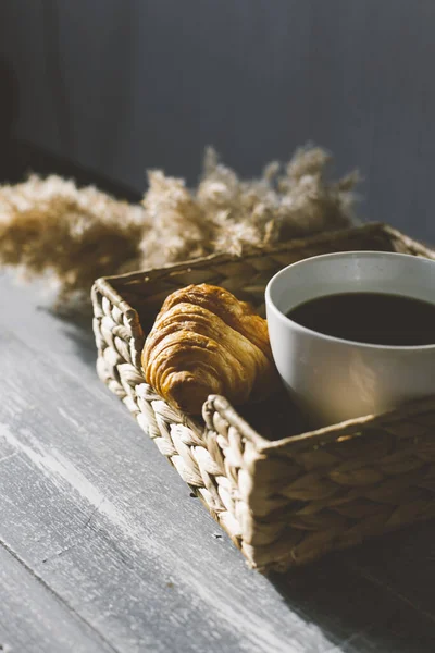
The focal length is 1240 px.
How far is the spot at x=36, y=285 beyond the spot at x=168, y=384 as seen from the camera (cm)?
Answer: 30.7
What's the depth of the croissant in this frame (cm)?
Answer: 74.5
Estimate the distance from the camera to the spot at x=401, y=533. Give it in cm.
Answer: 72.6
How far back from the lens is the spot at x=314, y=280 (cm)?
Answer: 79.0
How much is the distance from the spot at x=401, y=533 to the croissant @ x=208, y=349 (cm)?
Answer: 15.7
